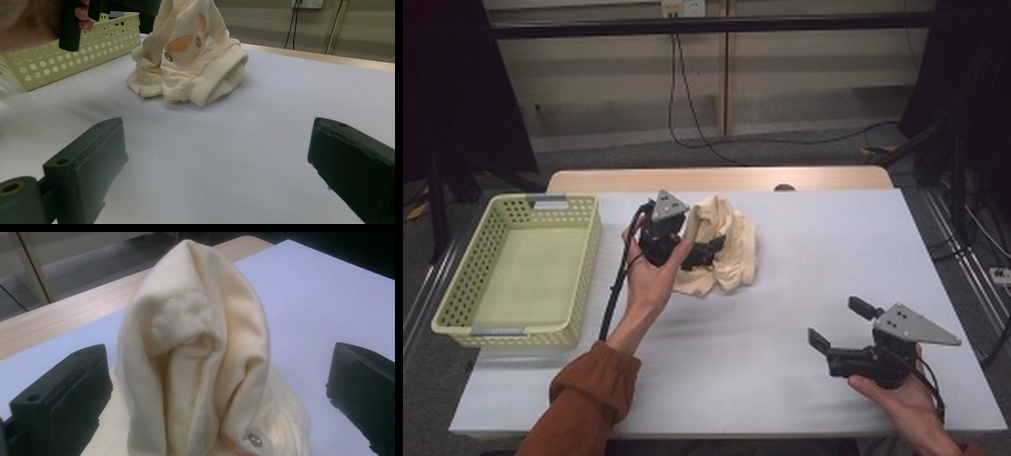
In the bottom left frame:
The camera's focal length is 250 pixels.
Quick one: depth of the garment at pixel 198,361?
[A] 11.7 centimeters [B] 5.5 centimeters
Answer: A
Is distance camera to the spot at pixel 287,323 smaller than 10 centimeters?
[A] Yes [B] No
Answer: B
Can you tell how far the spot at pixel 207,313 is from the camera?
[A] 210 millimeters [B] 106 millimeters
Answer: B
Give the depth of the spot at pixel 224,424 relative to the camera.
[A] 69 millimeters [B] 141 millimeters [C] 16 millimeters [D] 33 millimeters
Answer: B
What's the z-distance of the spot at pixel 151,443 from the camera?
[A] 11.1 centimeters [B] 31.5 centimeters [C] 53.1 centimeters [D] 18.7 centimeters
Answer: A
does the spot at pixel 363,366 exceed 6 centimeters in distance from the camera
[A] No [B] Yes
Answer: B
